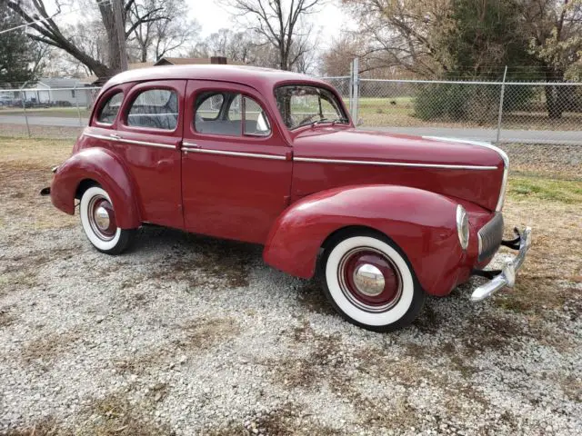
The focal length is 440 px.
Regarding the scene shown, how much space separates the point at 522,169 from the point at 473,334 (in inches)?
268

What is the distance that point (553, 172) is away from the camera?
8344mm

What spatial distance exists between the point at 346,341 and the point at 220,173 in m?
1.64

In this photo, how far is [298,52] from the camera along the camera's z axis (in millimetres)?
42812

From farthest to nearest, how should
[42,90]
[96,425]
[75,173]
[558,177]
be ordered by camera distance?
[42,90] → [558,177] → [75,173] → [96,425]

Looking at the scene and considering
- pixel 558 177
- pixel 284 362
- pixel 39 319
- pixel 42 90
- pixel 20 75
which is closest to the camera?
pixel 284 362

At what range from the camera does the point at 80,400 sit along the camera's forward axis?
2318 millimetres

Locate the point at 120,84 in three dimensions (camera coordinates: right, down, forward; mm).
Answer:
(-1621, -1266, 4160)

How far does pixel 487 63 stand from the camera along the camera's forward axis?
16844 mm

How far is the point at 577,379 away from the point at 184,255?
328 cm

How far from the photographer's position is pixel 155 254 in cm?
431

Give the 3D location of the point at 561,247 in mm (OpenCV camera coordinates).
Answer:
(2712, 296, 4387)

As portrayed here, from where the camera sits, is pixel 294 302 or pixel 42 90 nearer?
pixel 294 302

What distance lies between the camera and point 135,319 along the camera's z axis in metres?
3.12

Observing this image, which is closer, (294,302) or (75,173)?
(294,302)

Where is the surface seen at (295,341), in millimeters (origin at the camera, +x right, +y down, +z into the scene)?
(27, 808, 2869)

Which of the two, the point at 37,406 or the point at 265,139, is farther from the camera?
the point at 265,139

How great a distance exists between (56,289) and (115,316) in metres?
0.77

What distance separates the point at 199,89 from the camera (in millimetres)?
3604

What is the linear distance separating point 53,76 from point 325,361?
78.3 m

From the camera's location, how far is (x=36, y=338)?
9.45 feet

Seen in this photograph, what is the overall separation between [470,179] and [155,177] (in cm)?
256

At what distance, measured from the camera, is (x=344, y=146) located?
10.6 feet
